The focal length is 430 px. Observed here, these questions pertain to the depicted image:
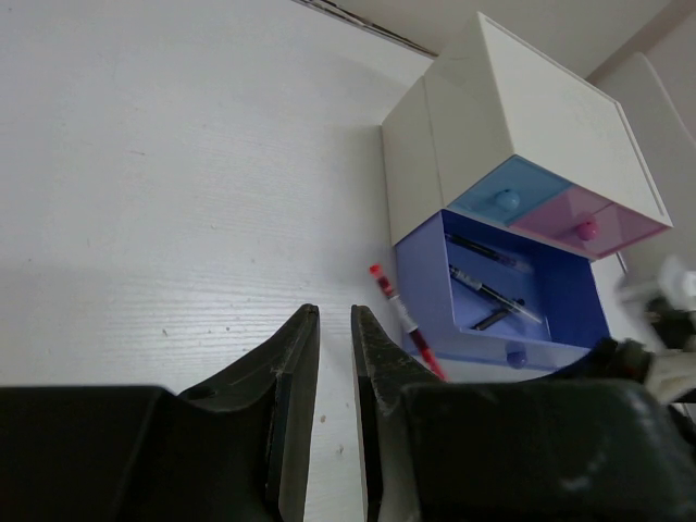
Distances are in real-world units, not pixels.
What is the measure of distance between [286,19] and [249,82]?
133 mm

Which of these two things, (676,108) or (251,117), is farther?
(676,108)

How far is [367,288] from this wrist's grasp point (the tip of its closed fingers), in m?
0.24

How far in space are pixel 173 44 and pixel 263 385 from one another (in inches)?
16.72

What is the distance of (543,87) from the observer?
38.7 centimetres

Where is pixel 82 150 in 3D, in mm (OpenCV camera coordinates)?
(-200, -86, 313)

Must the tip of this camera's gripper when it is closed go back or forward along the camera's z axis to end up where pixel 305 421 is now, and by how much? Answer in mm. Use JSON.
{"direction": "back", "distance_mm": 38}

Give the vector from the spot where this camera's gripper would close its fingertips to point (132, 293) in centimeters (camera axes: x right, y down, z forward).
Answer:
(-14.4, 0.2, 14.0)

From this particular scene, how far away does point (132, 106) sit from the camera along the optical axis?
0.35m

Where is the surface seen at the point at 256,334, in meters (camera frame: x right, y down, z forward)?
(-0.072, 0.051, 0.322)

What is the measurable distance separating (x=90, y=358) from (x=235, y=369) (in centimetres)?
22.3

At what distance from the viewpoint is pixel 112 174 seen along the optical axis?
31.7cm

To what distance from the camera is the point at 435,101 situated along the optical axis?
414mm

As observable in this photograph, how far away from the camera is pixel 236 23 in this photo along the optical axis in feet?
1.49

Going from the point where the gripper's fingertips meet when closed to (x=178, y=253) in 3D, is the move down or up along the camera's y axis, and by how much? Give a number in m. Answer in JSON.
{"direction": "up", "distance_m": 0.026}

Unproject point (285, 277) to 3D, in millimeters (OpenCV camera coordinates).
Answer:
(-55, 9, 355)

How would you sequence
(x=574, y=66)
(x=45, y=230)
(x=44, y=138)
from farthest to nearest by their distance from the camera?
(x=574, y=66)
(x=44, y=138)
(x=45, y=230)

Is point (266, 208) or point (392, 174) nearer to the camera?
point (266, 208)

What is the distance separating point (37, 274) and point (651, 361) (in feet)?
1.25

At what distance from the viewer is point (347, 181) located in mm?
440

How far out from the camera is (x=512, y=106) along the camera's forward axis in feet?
1.11

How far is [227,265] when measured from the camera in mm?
333

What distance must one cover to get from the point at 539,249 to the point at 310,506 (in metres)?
0.40

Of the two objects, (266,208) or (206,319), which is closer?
(206,319)

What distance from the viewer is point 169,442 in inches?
1.50

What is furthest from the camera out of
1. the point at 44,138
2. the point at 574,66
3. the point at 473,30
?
the point at 574,66

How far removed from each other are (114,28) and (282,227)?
0.23 m
